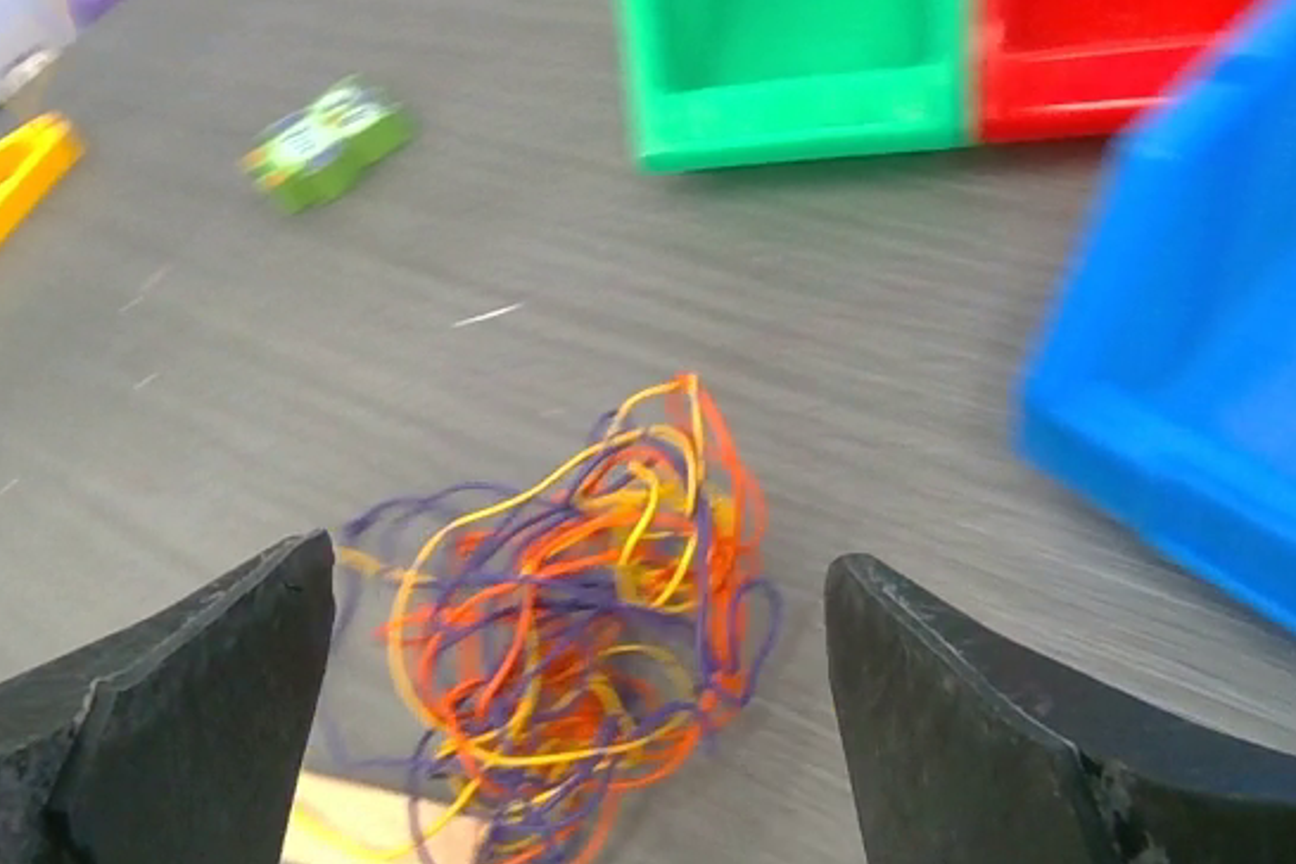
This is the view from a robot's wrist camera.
Question: Is the left half of the image free of the small green owl block at (319, 148)?
Answer: No.

Question: Turning the picture 90 degrees clockwise into portrait, which half would hold the small green owl block at (319, 148), the bottom or top?
Answer: Top.

